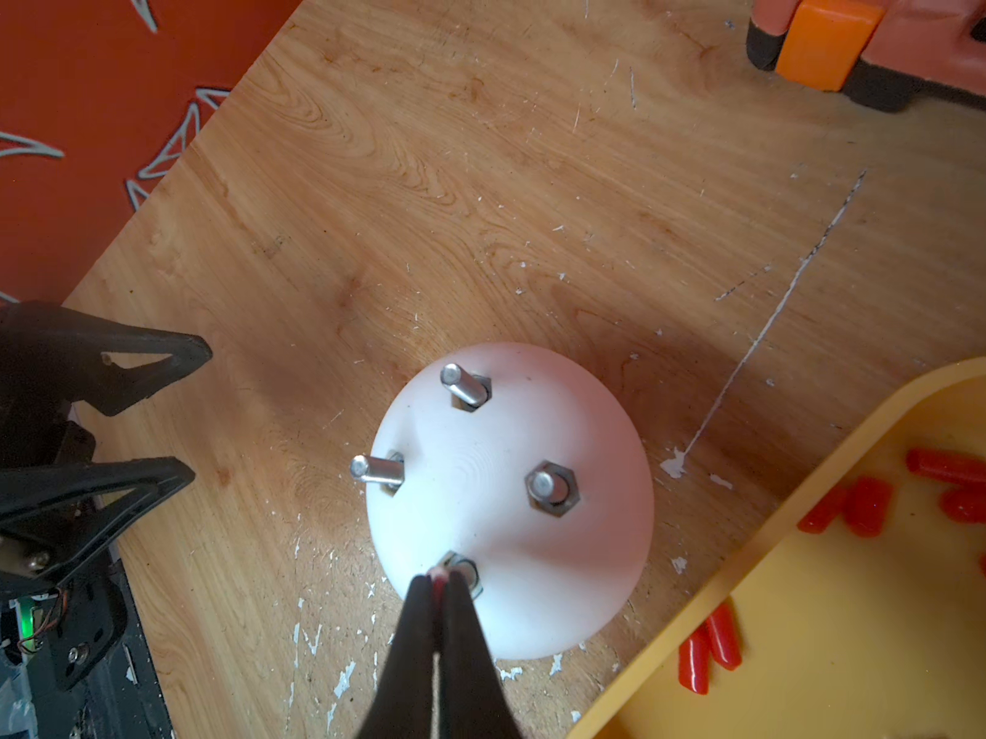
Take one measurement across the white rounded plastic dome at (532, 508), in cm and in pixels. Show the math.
Real span ≈ 9.9 cm
Opposite edges: (386, 412), (638, 578)
Span in pixels = sqrt((638 - 386)^2 + (578 - 412)^2) = 302 px
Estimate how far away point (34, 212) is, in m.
0.468
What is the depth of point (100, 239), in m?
0.523
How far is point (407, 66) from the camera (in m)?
0.376
